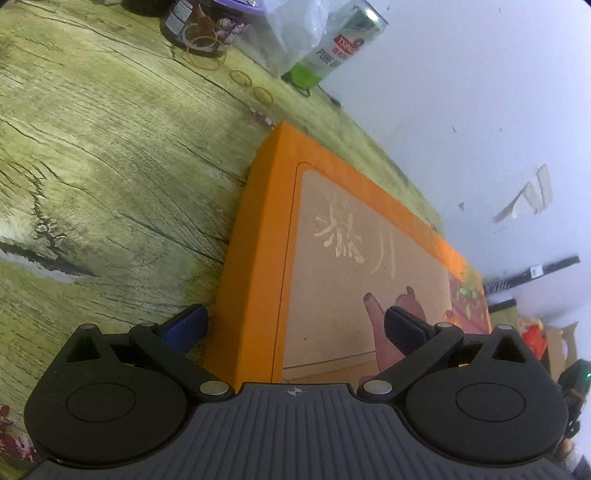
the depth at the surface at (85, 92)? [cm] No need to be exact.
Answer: Roughly 14 cm from the viewpoint.
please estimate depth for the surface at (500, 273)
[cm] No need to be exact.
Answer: It's roughly 80 cm from the lens.
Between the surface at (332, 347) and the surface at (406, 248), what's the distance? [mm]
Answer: ~123 mm
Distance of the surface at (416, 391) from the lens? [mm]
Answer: About 55 mm from the camera.
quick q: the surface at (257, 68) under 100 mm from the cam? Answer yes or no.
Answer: no
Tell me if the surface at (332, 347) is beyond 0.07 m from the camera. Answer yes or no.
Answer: yes
